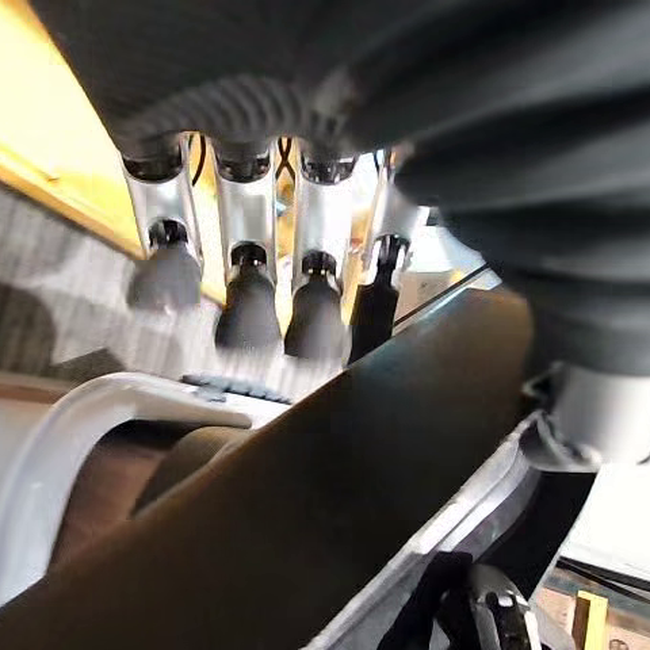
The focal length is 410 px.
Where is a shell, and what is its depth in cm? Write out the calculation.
Location: (306, 528)
Endpoints: (223, 456), (333, 616)
Size in pixels = sqrt((333 - 223)**2 + (616 - 456)**2) = 194 px
True size ~ 4.1 cm
Depth = focal length * true size / size in pixels = 410 * 4.1 / 194 = 8.7 cm
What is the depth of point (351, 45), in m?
0.052
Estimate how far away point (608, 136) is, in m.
0.044
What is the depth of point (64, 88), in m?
0.458
